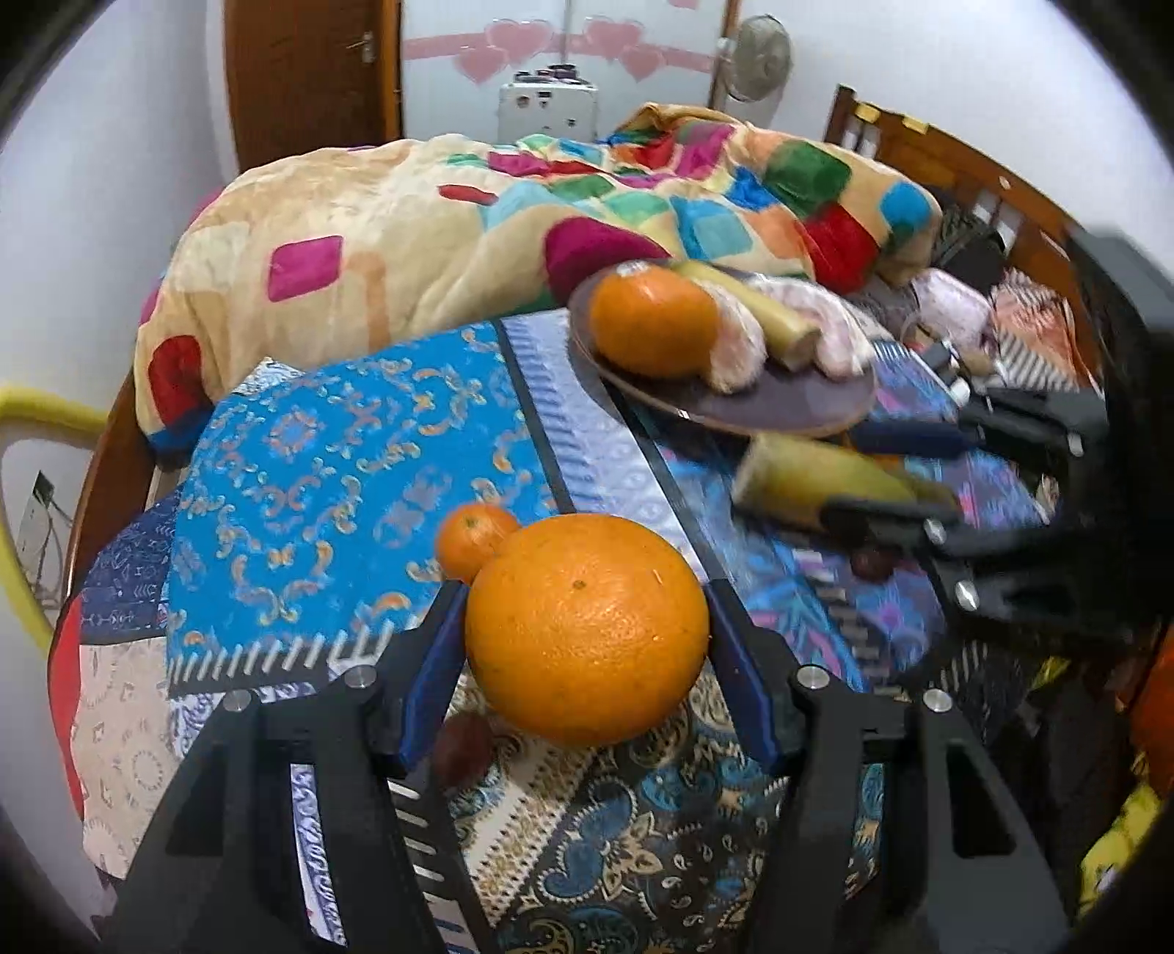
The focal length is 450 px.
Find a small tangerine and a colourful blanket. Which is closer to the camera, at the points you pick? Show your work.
Small tangerine: at (473, 539), depth ≈ 15.1 cm
Colourful blanket: at (513, 213), depth ≈ 41.5 cm
Comparison: 15.1 < 41.5
Answer: small tangerine
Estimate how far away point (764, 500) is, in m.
0.177
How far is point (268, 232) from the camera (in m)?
0.390
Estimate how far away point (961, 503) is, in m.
0.204
